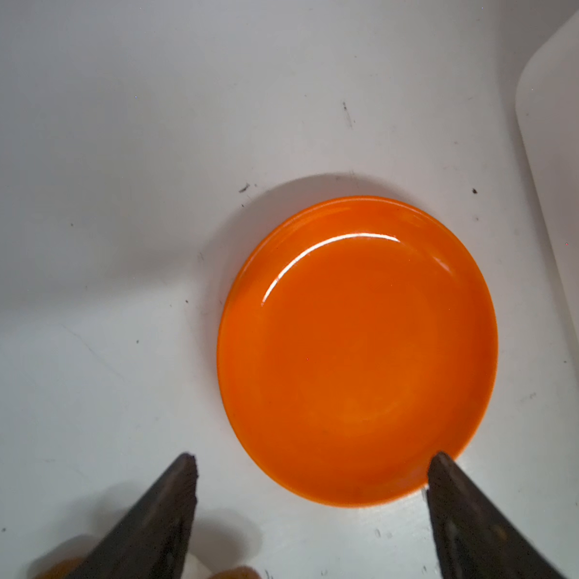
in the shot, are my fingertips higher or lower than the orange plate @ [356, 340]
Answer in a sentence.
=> The fingertips are lower in the shot.
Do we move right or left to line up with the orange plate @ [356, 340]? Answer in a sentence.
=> Relative to my fingers, the orange plate @ [356, 340] is on my right.
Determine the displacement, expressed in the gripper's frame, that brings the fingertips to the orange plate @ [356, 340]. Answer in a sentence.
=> Go 2.7 cm to the right, 2.0 cm down and 8.6 cm forward.
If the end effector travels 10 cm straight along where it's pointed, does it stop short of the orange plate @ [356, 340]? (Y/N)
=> N
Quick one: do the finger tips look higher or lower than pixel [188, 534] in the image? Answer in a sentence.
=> In the image, the finger tips appear higher than pixel [188, 534].
